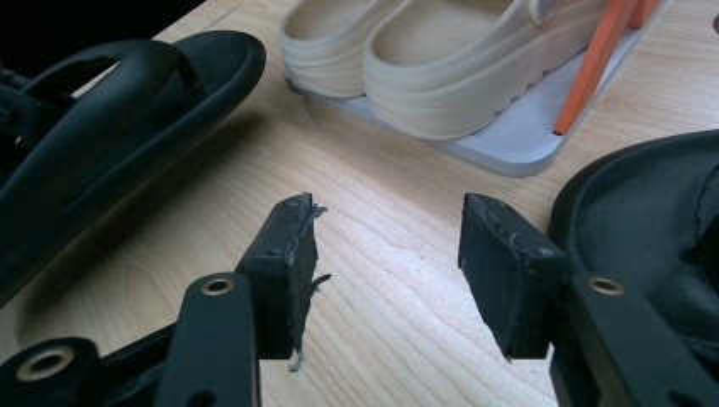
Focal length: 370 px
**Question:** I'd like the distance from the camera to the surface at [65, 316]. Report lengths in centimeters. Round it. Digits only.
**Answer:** 25

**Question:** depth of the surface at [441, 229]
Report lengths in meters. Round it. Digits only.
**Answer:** 0.21

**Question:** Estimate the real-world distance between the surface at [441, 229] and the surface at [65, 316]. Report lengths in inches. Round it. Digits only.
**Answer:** 10

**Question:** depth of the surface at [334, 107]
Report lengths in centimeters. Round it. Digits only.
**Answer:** 30

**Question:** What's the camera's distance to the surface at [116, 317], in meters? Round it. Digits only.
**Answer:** 0.24

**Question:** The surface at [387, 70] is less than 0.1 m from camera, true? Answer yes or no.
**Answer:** no

